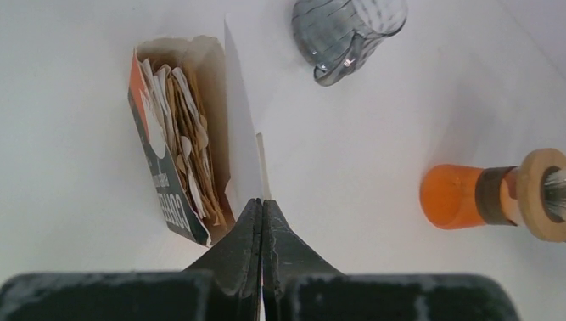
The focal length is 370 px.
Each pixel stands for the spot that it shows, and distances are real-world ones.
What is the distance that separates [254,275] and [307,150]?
1.152ft

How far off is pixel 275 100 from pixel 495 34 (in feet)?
1.44

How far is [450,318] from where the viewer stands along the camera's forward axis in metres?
0.03

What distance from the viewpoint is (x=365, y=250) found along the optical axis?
449 mm

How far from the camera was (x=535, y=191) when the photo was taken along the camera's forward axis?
0.38m

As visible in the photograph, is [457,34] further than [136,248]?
Yes

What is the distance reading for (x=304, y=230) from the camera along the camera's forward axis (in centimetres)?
41.0

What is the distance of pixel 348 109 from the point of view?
17.94 inches

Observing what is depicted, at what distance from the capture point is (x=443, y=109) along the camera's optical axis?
1.767 ft

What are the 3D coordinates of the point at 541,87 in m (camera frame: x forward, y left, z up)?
(0.668, -0.461, 0.130)

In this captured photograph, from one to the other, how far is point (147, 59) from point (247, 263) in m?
0.18

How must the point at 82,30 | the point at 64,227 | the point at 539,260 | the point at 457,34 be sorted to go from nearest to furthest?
the point at 64,227
the point at 82,30
the point at 457,34
the point at 539,260

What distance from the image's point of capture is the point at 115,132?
0.33 m

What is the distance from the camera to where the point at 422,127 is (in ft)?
1.69

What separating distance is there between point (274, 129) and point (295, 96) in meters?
0.05

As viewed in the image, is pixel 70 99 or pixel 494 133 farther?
pixel 494 133

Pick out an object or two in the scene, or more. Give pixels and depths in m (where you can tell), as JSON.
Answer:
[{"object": "filter box", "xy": [159, 170]}, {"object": "ribbed smoky glass pitcher", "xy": [350, 21]}, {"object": "thin white sheet", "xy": [243, 118]}, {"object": "dripper", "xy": [551, 195], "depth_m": 0.379}]

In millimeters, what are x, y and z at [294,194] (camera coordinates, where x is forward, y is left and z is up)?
(409, -12, -38)
